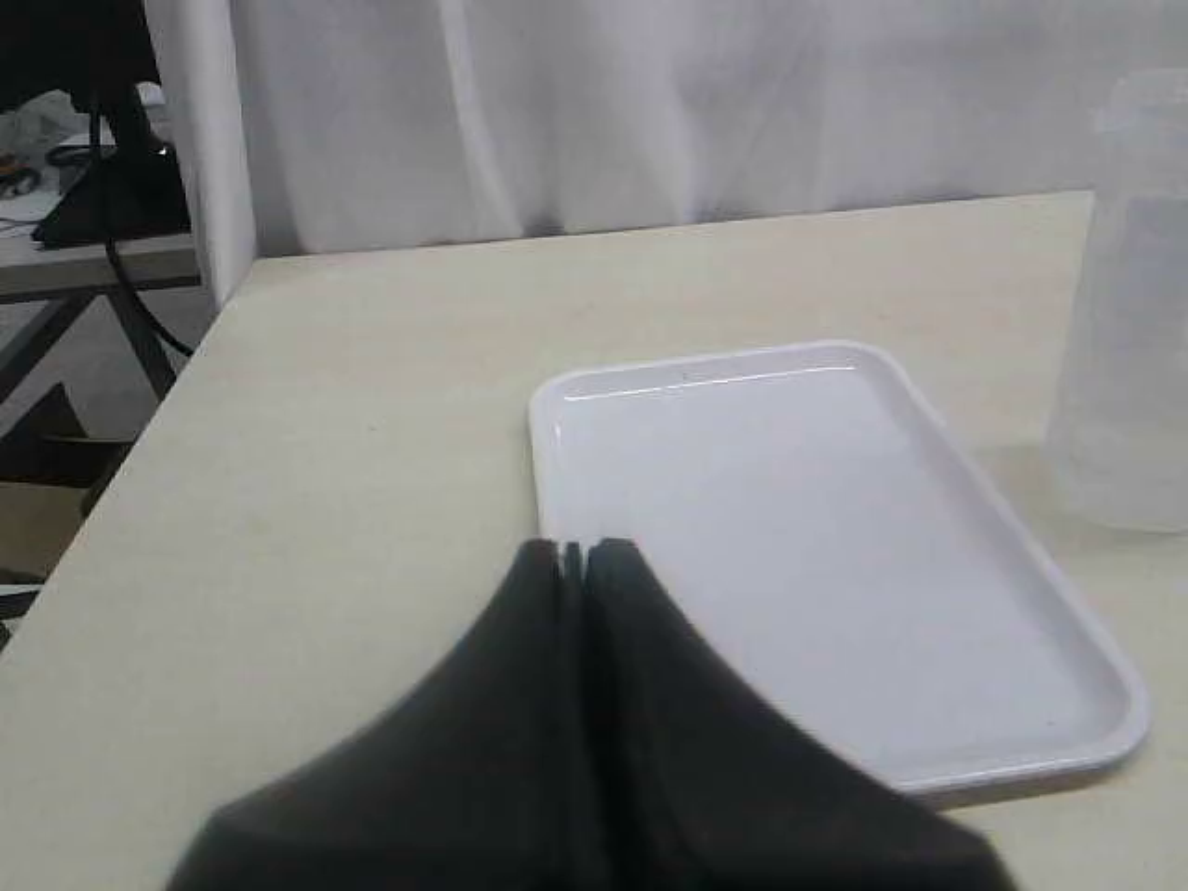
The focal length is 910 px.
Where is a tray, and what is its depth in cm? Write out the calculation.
Position in the image: (789, 483)
Opposite edges: (610, 367), (1128, 751)
Size in pixels = sqrt((1128 - 610)**2 + (751 - 367)**2) = 645 px
True size ~ 29.3 cm
Distance = focal length * true size / size in pixels = 910 * 29.3 / 645 = 41.3 cm
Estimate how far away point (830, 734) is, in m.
0.315
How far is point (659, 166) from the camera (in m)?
0.650
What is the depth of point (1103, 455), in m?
0.384
